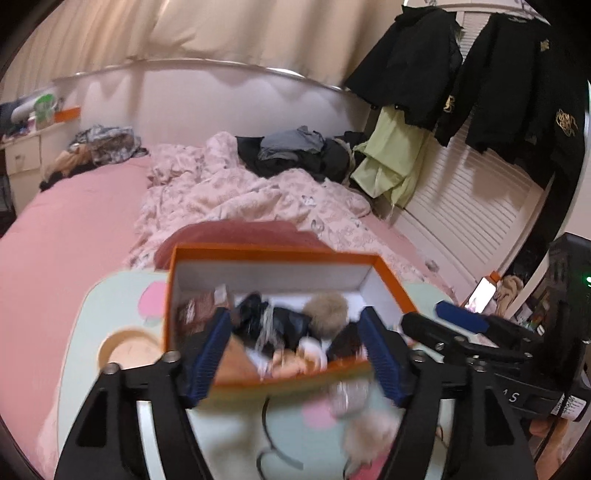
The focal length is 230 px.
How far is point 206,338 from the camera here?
81 mm

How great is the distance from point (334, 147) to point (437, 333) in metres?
1.151

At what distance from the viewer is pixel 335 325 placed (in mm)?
225

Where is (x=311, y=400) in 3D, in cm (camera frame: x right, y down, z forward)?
(1.4, 13.8, 17.8)

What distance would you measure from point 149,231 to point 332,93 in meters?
1.243

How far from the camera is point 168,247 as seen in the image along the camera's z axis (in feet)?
1.018

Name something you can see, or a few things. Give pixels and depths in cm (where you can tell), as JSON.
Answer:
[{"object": "lit phone", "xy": [482, 295], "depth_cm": 55.3}, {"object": "beige pompom", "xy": [327, 314], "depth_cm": 22.9}, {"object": "rumpled pink blanket", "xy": [240, 192], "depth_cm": 59.4}, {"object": "orange box", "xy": [273, 251], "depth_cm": 22.8}, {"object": "thin black band", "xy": [265, 421]}, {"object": "pale green lap table", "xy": [111, 303], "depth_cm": 18.4}]

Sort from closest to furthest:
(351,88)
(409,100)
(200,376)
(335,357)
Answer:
(200,376), (335,357), (409,100), (351,88)

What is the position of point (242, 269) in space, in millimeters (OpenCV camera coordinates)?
(-55, 19, 230)

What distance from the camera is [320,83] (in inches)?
41.65

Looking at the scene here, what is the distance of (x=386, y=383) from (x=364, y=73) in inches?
52.96

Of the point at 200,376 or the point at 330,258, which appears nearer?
the point at 200,376

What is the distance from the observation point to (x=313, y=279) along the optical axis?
0.869ft

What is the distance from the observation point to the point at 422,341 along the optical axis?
0.414 feet

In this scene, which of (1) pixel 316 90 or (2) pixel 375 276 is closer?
(2) pixel 375 276

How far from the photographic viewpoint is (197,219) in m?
0.528

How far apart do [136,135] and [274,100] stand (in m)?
0.828

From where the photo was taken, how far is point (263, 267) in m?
0.235
